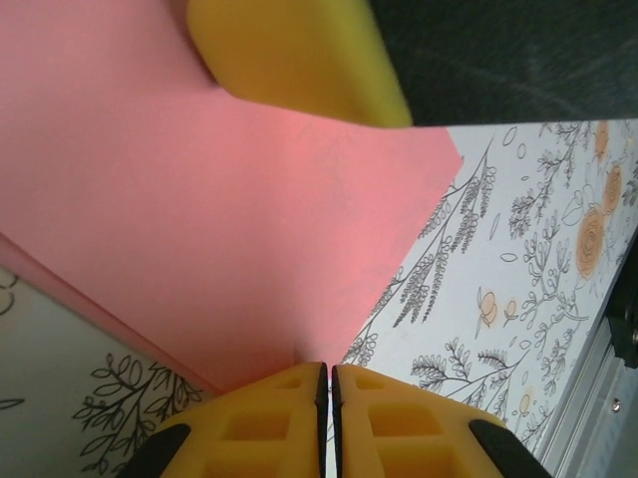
The lateral offset of the pink paper at pixel <242, 231> from the gripper fingertips is 0.02 m to the left.
Aligning the fingers with the pink paper at pixel <242, 231>, as seen in the wrist camera, takes a vertical move of 0.04 m up.
